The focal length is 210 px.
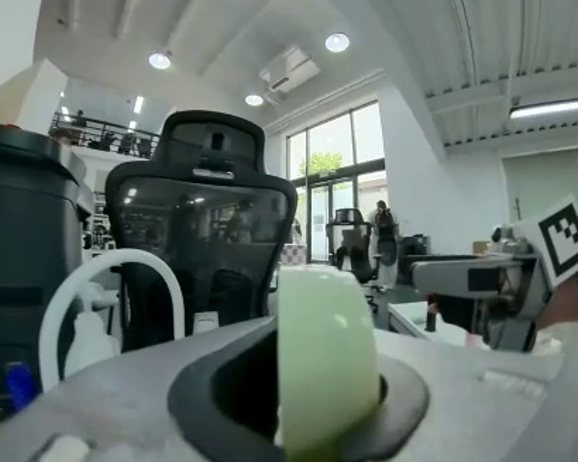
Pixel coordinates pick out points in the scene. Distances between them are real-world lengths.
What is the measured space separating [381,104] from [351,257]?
4.045 meters

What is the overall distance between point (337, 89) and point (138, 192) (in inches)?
216.36

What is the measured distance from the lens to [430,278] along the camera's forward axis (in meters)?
0.166

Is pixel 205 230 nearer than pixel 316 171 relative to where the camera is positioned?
Yes

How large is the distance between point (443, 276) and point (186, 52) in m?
6.619

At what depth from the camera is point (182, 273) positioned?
0.537 m

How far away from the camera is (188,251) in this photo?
525 mm

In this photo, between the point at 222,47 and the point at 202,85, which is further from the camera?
the point at 202,85

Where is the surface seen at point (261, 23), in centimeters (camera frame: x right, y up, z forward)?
(-58.1, 446.3, 331.4)

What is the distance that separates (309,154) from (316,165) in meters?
0.482

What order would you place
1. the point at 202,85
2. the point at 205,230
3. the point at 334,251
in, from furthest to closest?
1. the point at 202,85
2. the point at 334,251
3. the point at 205,230

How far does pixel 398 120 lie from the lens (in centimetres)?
395.6

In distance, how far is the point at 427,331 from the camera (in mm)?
706

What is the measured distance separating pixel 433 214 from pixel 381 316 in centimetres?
258.5

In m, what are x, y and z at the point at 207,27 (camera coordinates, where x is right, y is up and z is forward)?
(-1.852, 4.596, 3.375)

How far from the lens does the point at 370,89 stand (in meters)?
4.346

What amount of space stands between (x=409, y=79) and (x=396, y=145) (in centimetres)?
277.5

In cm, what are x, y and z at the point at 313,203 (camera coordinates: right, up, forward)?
(71.7, 78.7, 605.9)

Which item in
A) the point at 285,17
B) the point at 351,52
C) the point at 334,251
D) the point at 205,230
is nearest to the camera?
the point at 205,230

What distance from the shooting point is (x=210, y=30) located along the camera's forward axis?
11.387 ft

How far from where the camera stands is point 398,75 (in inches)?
60.10

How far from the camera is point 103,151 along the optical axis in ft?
12.520
